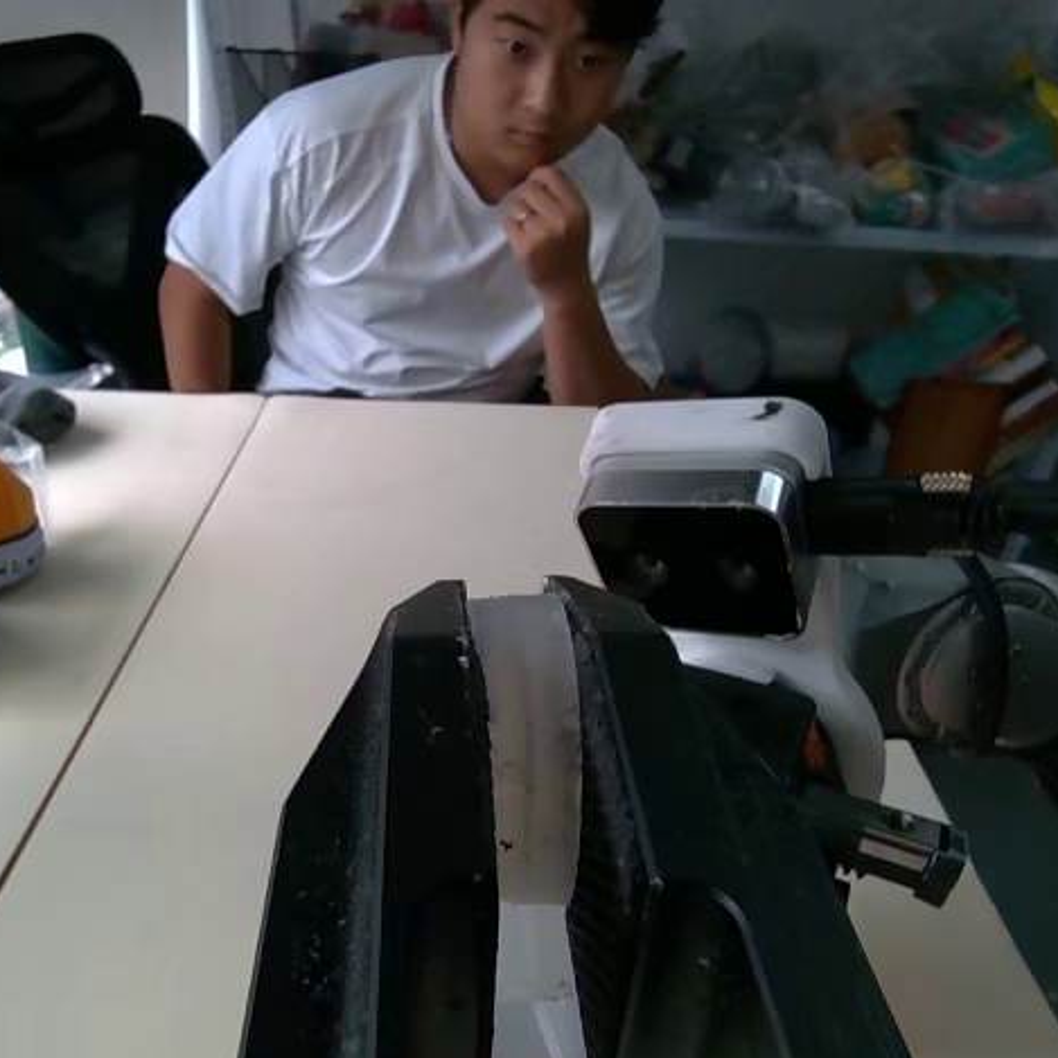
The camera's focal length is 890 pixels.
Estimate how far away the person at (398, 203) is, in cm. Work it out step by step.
True size ≈ 52.6 cm
Endpoints: (183, 203), (653, 203)
Apparent size = 653 - 183 = 470 px
Distance from the camera = focal length × true size / apparent size = 890 × 52.6 / 470 = 99.6 cm
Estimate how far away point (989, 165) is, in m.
1.42
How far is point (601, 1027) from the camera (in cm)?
6.8
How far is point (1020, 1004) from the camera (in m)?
0.30
